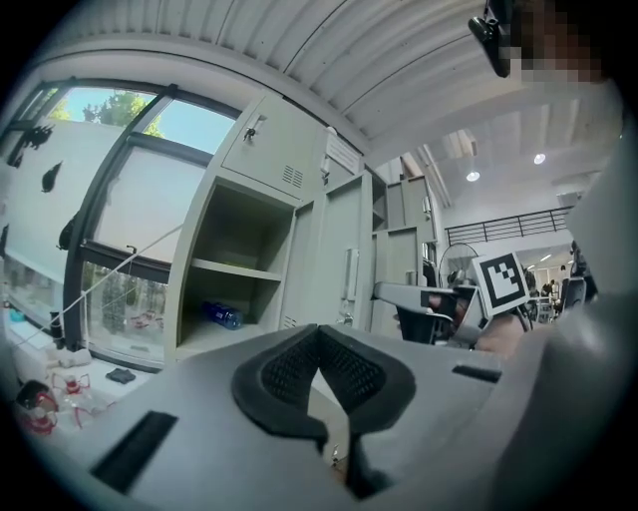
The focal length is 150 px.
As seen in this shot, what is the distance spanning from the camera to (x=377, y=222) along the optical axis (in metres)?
0.921

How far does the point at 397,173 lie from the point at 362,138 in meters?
1.204

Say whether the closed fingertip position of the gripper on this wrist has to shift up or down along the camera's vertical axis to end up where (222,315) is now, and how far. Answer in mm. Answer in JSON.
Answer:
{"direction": "down", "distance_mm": 168}

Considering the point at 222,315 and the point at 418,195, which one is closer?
the point at 222,315

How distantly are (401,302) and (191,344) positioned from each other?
436 mm

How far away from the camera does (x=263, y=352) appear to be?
0.213ft

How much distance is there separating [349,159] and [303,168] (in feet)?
1.028

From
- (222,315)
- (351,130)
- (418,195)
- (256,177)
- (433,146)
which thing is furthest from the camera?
(433,146)

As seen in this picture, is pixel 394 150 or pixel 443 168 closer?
pixel 394 150

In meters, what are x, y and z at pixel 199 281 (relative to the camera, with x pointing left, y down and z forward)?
(0.537, 0.141, 0.587)

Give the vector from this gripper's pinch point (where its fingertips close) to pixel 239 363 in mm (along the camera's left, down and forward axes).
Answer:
(43, -2, -55)

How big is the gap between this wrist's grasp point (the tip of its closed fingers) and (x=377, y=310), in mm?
441

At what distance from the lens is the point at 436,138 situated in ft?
3.527

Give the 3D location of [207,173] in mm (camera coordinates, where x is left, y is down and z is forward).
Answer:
(275, -198, 308)

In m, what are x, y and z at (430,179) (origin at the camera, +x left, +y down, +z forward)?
(-3.803, -2.421, 4.056)

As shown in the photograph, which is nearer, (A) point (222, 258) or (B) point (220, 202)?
(B) point (220, 202)

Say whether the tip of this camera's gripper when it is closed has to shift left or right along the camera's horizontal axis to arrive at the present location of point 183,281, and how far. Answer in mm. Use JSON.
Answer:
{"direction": "left", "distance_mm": 303}

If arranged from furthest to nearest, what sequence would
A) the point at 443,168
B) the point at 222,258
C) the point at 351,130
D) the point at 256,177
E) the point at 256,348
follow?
the point at 443,168 > the point at 351,130 > the point at 222,258 > the point at 256,177 > the point at 256,348

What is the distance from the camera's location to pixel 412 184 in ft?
2.532

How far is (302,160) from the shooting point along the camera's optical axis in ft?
1.611

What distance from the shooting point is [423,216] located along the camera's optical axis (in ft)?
2.282

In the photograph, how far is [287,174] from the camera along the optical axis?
44.9 centimetres

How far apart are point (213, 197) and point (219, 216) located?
17.0 centimetres

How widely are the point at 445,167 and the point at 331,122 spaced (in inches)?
188.14

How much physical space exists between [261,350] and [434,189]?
6.440m

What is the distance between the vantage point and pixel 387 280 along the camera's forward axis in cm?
47.5

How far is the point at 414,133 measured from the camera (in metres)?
1.131
